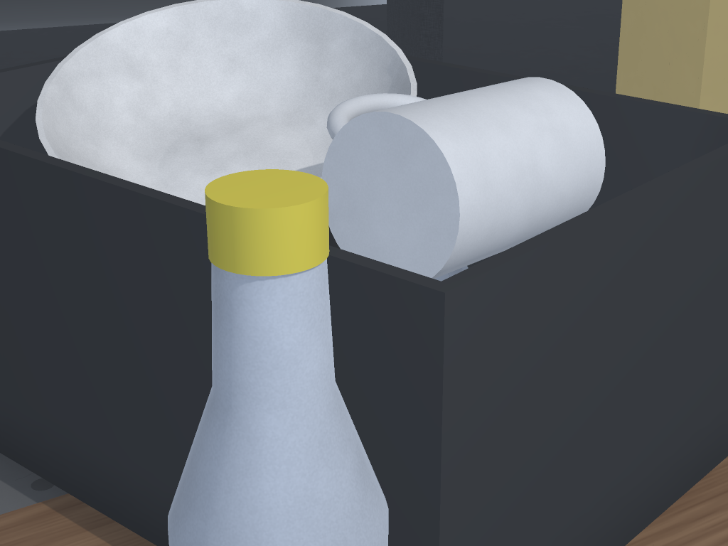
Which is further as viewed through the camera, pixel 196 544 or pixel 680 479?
pixel 680 479

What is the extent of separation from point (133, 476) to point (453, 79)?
0.29 m

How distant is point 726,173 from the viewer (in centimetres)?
53.5

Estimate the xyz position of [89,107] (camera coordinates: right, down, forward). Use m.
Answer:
(-0.144, -0.086, 0.640)

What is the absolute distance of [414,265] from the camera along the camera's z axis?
0.50 m

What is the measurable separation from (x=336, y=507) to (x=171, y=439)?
22.3 centimetres

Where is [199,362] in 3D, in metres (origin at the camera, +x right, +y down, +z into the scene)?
(-0.066, 0.036, 0.491)

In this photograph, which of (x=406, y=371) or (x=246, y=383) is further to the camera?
(x=406, y=371)

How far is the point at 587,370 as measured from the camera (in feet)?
1.58

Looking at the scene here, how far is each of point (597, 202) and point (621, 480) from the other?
6.75 inches

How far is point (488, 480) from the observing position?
0.44 meters

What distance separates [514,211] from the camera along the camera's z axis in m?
0.51

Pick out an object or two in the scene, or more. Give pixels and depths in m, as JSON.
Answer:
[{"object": "mug", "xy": [458, 172], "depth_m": 0.478}]

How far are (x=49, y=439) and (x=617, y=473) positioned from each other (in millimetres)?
269

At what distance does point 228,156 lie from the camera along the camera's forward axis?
0.65 metres

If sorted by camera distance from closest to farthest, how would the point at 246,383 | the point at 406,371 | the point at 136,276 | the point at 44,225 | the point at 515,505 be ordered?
the point at 246,383, the point at 406,371, the point at 515,505, the point at 136,276, the point at 44,225

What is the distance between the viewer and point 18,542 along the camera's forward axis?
0.56m

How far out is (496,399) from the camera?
43.3 centimetres
